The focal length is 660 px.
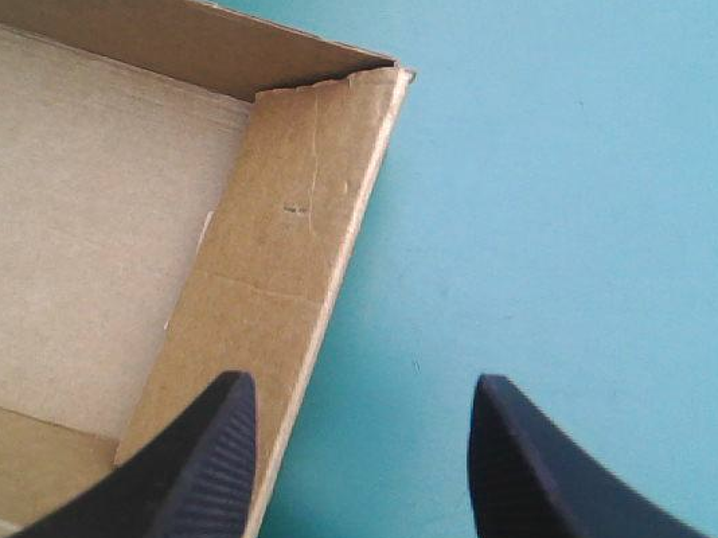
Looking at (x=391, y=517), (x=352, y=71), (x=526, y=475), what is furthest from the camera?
(x=391, y=517)

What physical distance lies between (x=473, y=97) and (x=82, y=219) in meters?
0.202

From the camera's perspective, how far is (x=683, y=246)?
0.330 meters

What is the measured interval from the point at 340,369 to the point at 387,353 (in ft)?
0.079

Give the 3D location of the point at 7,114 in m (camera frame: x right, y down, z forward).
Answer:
(-0.169, -0.074, 0.320)

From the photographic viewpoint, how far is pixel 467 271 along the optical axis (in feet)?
1.077

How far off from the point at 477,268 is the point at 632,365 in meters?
0.086

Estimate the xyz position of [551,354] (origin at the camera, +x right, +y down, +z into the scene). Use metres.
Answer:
(0.093, 0.041, 0.324)

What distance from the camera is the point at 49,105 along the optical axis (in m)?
0.321

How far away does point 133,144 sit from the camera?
32.2cm

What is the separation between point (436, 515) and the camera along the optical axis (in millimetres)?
315

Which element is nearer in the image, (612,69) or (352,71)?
(352,71)

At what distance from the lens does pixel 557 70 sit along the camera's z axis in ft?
1.117

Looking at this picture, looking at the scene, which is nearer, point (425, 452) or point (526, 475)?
point (526, 475)

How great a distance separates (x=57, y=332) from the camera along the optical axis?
30.8cm

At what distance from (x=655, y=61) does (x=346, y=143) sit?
0.668ft

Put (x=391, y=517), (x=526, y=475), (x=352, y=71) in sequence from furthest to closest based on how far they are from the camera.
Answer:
(x=391, y=517) > (x=352, y=71) > (x=526, y=475)

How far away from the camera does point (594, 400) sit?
32.1 centimetres

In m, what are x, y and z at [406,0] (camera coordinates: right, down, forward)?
(0.025, -0.140, 0.345)

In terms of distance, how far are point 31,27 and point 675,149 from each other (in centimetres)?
32.1

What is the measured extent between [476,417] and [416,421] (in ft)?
0.685

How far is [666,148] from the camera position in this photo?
33.6cm

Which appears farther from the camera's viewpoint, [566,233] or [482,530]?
[566,233]
